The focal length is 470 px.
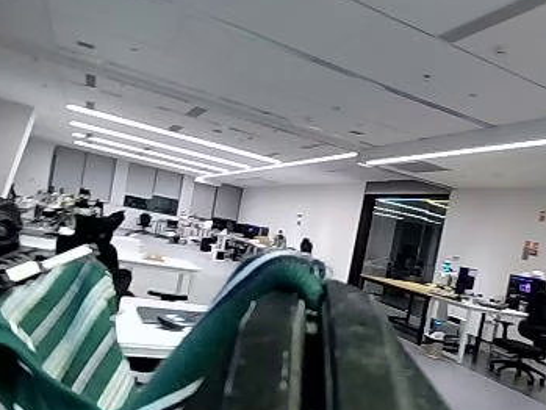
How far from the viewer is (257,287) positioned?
9.0 centimetres

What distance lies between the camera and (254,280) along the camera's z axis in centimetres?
9.1

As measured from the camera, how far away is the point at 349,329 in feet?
0.23

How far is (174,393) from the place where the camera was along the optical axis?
0.10m

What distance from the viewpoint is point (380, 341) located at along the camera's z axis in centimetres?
6.8

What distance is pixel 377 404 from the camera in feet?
0.20

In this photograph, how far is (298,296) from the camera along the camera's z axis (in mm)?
87

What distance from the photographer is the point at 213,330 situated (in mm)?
94

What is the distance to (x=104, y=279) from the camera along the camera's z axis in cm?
29.8
